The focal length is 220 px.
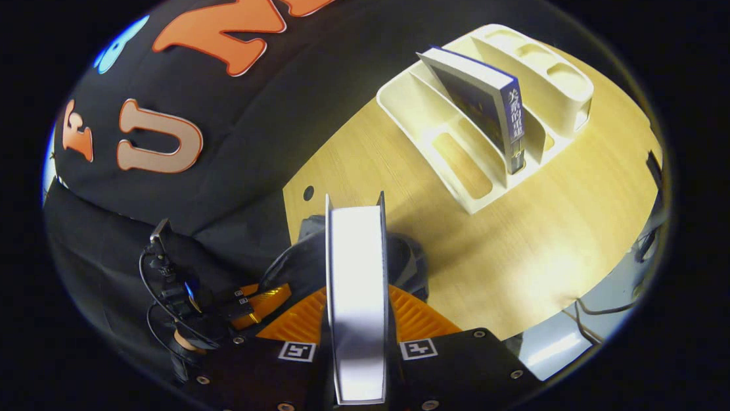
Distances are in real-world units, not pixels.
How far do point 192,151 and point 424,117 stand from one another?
631 millimetres

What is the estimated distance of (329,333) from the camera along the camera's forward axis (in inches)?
3.29

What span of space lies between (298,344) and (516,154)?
33.5 cm

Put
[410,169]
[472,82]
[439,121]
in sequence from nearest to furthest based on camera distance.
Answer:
[472,82], [439,121], [410,169]

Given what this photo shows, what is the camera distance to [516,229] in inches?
11.40

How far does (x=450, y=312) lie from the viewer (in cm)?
32.5

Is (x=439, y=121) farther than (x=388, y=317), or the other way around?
(x=439, y=121)

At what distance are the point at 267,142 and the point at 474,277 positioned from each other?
670 millimetres

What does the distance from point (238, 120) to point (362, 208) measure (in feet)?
1.776

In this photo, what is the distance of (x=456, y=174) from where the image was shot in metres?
0.388

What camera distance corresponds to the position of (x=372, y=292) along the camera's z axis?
110 millimetres

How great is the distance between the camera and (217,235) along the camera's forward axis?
0.811 meters

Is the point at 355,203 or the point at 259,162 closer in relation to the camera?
the point at 355,203

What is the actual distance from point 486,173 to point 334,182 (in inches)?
16.98

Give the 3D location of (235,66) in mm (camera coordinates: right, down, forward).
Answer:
(-282, -355, 304)

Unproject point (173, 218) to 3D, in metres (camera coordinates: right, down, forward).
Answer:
(-0.815, 0.070, 0.623)

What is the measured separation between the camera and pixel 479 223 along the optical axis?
0.341m

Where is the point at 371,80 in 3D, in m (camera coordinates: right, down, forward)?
(0.027, -0.424, 0.533)

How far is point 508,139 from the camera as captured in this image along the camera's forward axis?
0.686ft

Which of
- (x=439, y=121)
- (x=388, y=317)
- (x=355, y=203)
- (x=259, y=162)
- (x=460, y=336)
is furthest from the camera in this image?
(x=259, y=162)

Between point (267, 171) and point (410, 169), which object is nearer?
point (410, 169)

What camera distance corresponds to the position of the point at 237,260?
0.781 m

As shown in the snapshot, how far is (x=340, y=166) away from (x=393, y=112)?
325mm
